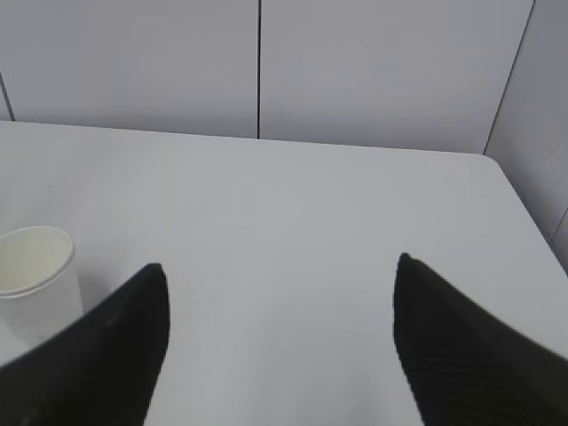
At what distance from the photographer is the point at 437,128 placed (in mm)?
721

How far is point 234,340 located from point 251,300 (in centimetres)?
4.8

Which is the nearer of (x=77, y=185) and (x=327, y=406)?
(x=327, y=406)

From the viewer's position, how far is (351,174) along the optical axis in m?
0.622

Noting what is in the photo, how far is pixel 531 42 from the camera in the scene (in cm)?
62.3

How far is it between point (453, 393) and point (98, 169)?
1.957 feet

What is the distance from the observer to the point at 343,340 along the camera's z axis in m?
0.396

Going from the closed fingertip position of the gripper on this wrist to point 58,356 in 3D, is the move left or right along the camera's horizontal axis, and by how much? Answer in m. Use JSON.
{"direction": "left", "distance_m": 0.038}

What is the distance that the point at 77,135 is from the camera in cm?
67.6

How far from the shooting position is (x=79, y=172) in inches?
23.38

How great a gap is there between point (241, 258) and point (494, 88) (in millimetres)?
487

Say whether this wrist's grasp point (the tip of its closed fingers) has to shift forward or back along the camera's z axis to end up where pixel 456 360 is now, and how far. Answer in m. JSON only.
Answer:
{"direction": "back", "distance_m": 0.037}

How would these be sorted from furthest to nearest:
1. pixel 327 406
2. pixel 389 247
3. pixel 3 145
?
pixel 3 145
pixel 389 247
pixel 327 406

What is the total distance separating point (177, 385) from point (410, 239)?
11.85 inches

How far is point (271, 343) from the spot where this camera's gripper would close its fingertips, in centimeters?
29.0

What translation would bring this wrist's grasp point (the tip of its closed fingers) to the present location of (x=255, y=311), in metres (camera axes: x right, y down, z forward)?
(-0.028, 0.085, 0.297)

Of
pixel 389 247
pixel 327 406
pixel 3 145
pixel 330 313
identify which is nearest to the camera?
pixel 327 406

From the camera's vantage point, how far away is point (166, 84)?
682 mm

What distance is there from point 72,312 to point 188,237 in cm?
15.4

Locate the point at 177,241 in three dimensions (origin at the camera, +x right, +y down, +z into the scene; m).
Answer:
(-0.122, 0.051, 0.493)

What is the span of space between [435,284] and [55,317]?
0.344 metres

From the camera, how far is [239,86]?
0.678m

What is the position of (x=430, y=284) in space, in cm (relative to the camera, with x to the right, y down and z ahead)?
(3.4, 2.0, 10.1)

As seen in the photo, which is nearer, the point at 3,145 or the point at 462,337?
the point at 462,337

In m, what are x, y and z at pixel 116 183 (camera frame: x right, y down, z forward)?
(-0.224, -0.018, 0.579)

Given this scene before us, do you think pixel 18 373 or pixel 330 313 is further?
pixel 330 313

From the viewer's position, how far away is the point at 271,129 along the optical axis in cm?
72.0
